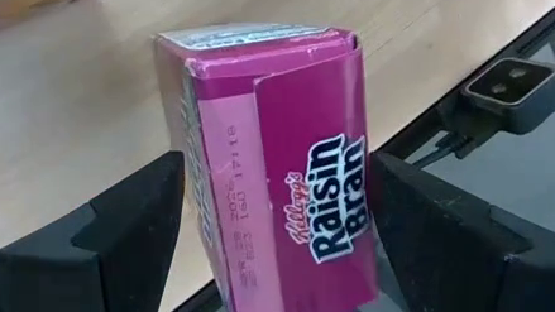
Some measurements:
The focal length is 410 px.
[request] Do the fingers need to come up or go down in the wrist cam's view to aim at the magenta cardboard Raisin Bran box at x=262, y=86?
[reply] up
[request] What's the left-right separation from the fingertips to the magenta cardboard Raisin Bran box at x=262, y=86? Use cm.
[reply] 0.6 left
